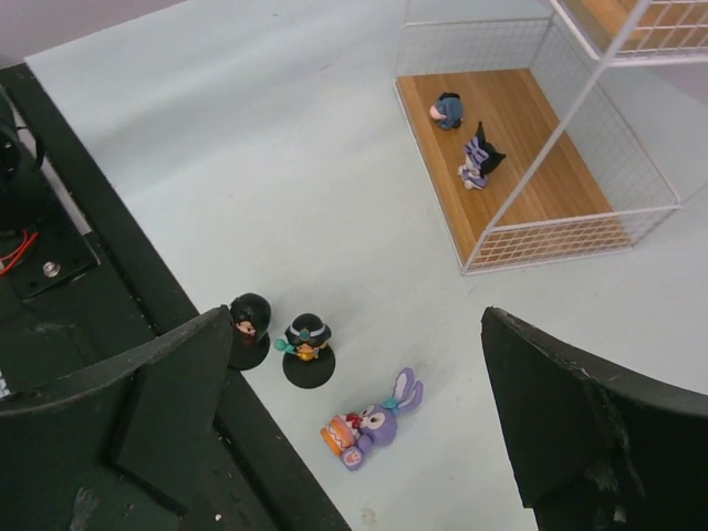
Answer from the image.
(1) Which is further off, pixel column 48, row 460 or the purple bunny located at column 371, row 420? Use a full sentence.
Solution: Comparing the purple bunny located at column 371, row 420 and pixel column 48, row 460, the more distant object is the purple bunny located at column 371, row 420.
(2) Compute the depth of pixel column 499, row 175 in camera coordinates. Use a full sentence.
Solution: From where the picture was taken, pixel column 499, row 175 is about 49.2 cm away.
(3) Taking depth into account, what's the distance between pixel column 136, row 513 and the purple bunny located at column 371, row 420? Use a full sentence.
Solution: The distance from pixel column 136, row 513 to the purple bunny located at column 371, row 420 is 26.6 cm.
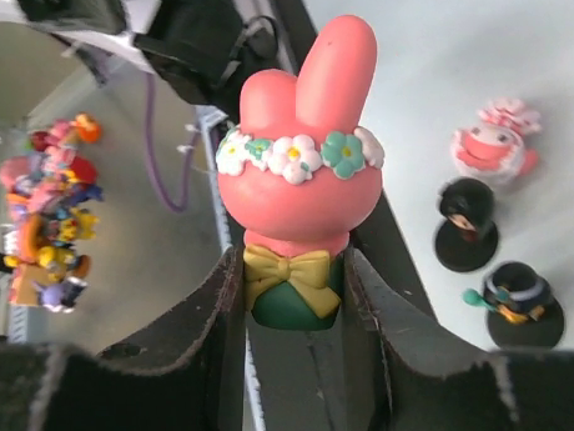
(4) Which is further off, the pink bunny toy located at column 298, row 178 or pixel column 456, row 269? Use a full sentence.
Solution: Comparing pixel column 456, row 269 and the pink bunny toy located at column 298, row 178, the more distant object is pixel column 456, row 269.
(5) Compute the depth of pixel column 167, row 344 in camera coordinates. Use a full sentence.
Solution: From where the picture was taken, pixel column 167, row 344 is about 7.7 cm away.
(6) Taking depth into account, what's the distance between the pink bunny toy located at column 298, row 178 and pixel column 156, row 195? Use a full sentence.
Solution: The distance from the pink bunny toy located at column 298, row 178 to pixel column 156, row 195 is 49.5 cm.
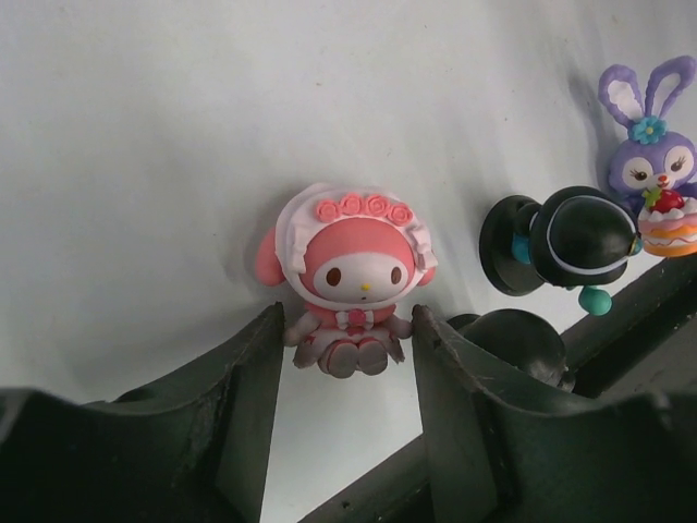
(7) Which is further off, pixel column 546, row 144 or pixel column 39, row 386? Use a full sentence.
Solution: Comparing pixel column 39, row 386 and pixel column 546, row 144, the more distant object is pixel column 546, row 144.
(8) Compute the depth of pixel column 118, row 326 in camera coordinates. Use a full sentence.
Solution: From where the picture was taken, pixel column 118, row 326 is about 13.2 cm away.
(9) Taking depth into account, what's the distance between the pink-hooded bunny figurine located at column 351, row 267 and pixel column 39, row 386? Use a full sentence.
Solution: The distance from the pink-hooded bunny figurine located at column 351, row 267 to pixel column 39, row 386 is 9.9 cm.
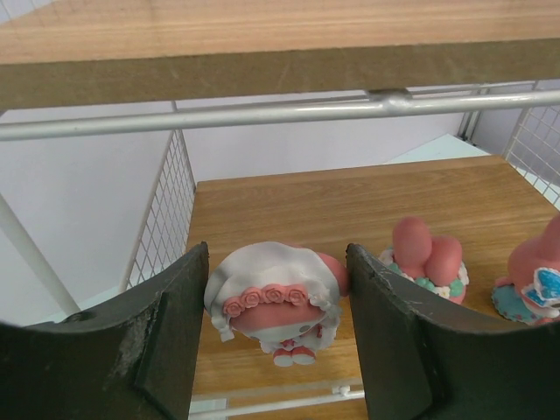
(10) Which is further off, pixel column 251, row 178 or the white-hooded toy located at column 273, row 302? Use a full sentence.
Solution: Comparing the white-hooded toy located at column 273, row 302 and pixel column 251, row 178, the more distant object is pixel column 251, row 178.
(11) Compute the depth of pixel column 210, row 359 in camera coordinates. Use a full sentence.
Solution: From where the picture was taken, pixel column 210, row 359 is about 19.1 cm away.
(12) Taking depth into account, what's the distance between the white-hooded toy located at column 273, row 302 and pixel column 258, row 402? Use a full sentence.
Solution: The distance from the white-hooded toy located at column 273, row 302 to pixel column 258, row 402 is 9.6 cm.
